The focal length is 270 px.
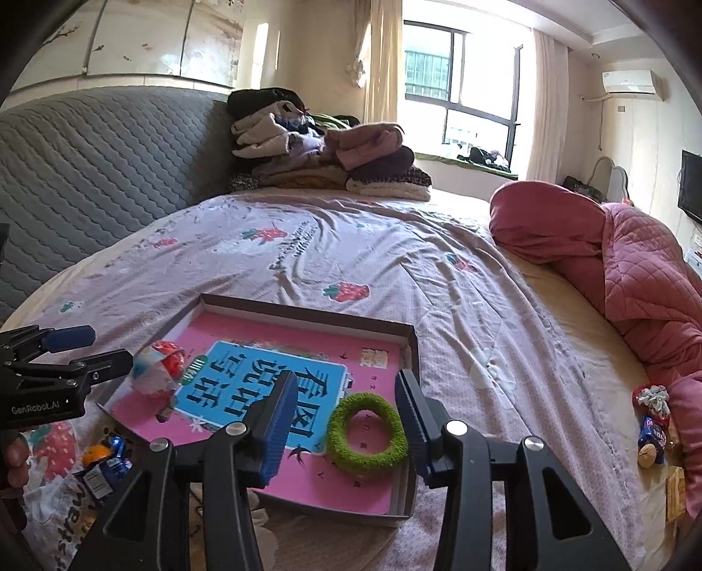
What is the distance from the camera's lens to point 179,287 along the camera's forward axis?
0.400m

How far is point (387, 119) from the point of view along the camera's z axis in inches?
80.05

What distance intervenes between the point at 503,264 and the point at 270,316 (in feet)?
1.608

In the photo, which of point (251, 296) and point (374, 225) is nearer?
point (251, 296)

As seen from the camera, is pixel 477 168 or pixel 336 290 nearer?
pixel 336 290

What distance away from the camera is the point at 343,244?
572mm

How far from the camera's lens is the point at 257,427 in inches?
3.05

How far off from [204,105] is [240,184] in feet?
1.591

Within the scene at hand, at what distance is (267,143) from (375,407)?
4.138 ft

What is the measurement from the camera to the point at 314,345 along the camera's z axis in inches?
12.53

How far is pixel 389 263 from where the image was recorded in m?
0.506

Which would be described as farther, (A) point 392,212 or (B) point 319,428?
(A) point 392,212

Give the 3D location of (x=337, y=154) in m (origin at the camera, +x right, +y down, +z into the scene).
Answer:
(-0.049, -0.683, 1.067)

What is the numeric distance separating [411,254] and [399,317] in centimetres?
21.4

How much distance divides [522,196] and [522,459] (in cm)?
81.3

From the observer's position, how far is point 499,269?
0.506 m

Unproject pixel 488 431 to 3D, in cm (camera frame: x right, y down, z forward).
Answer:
(13.7, 12.1, 21.9)

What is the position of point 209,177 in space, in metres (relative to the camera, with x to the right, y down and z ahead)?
(-0.646, -0.603, 1.023)

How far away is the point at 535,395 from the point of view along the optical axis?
250 millimetres

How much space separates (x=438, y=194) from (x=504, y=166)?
1.979 meters

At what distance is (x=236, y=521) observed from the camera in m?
0.041

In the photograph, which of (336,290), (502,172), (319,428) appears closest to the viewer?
(319,428)

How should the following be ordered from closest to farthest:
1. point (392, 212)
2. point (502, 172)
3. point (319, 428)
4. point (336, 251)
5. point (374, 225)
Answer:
1. point (319, 428)
2. point (336, 251)
3. point (374, 225)
4. point (392, 212)
5. point (502, 172)
